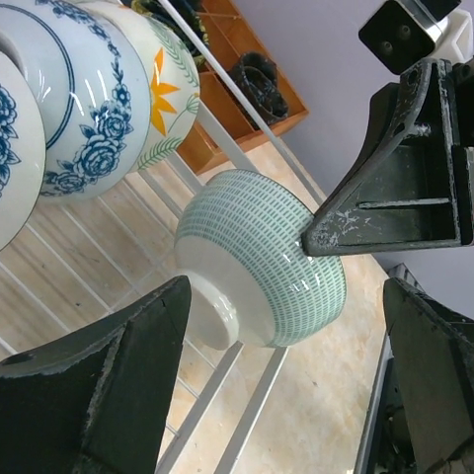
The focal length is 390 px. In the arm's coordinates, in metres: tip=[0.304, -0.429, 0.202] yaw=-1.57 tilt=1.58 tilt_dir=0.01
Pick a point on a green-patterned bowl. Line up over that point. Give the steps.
Green-patterned bowl: at (261, 293)
Spot straight below the gripper: (103, 402)
Gap right in the image ≈ 0.013 m
Gap up in the image ≈ 0.019 m
Image right, in the arm's axes = (cos(yaw), sin(yaw)) = (cos(-1.57), sin(-1.57)) = (0.001, -1.000)
Image up, in the arm's axes = (-sin(yaw), cos(yaw)) = (1.000, 0.001)
Move = gap right × image right + gap up × image up = 0.013 × (0.001, -1.000) + 0.019 × (1.000, 0.001) = (0.019, -0.013) m
New position = tip + move = (0.304, -0.429) + (0.019, -0.013) = (0.323, -0.442) m
Length of the move = √(0.019² + (-0.013)²) = 0.023 m
Lined up already (within 0.02 m)? 0.023 ≥ 0.02, so no
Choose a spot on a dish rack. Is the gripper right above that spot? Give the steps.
Dish rack: at (80, 261)
Spot straight below the gripper: (103, 402)
Gap right in the image ≈ -0.049 m
Gap up in the image ≈ 0.091 m
Image right, in the arm's axes = (cos(yaw), sin(yaw)) = (cos(-1.57), sin(-1.57)) = (0.001, -1.000)
Image up, in the arm's axes = (-sin(yaw), cos(yaw)) = (1.000, 0.001)
Move = gap right × image right + gap up × image up = -0.049 × (0.001, -1.000) + 0.091 × (1.000, 0.001) = (0.091, 0.049) m
New position = tip + move = (0.304, -0.429) + (0.091, 0.049) = (0.395, -0.380) m
Length of the move = √(0.091² + 0.049²) = 0.103 m
Lined up (within 0.02 m)? 0.103 ≥ 0.02, so no
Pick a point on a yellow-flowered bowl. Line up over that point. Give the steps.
Yellow-flowered bowl: at (166, 58)
Spot straight below the gripper: (103, 402)
Gap right in the image ≈ -0.068 m (as if seen from straight overhead; perspective puts the point's pixel right of the landing spot)
Gap up in the image ≈ 0.165 m
Image right, in the arm's axes = (cos(yaw), sin(yaw)) = (cos(-1.57), sin(-1.57)) = (0.001, -1.000)
Image up, in the arm's axes = (-sin(yaw), cos(yaw)) = (1.000, 0.001)
Move = gap right × image right + gap up × image up = -0.068 × (0.001, -1.000) + 0.165 × (1.000, 0.001) = (0.165, 0.068) m
New position = tip + move = (0.304, -0.429) + (0.165, 0.068) = (0.469, -0.361) m
Length of the move = √(0.165² + 0.068²) = 0.178 m
Lined up already (within 0.02 m)? 0.178 ≥ 0.02, so no
